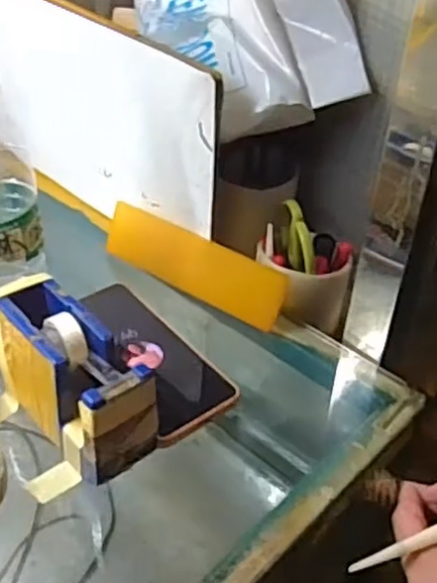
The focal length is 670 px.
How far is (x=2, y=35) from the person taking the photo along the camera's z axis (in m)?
0.729

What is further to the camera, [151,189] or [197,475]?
[197,475]

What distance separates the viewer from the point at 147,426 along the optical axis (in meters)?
0.420

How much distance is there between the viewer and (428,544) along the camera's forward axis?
0.412 metres

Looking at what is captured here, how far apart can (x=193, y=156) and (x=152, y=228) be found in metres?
0.099

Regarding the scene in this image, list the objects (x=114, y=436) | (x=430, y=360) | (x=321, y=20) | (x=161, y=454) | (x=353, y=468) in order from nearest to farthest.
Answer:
(x=114, y=436), (x=353, y=468), (x=321, y=20), (x=430, y=360), (x=161, y=454)

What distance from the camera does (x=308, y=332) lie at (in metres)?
0.567

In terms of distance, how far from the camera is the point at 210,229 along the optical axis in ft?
1.899

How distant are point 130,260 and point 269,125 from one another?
187mm

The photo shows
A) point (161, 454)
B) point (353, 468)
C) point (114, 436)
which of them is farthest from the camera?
point (161, 454)

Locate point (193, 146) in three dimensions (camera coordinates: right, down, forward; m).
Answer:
(-0.020, -0.119, 0.543)

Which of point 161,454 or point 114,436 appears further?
point 161,454

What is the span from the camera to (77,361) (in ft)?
1.408

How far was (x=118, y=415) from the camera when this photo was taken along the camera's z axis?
0.395 metres

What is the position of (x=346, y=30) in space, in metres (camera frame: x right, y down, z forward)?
(0.100, -0.204, 0.516)

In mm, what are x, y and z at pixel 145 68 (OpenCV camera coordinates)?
(-61, -186, 551)

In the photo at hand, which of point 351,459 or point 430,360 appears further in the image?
point 430,360

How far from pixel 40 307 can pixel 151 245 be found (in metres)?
0.189

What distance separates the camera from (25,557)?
22.89 inches

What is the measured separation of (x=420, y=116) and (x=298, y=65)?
0.509ft

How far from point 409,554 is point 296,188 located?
348 millimetres

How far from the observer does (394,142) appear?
0.442 metres
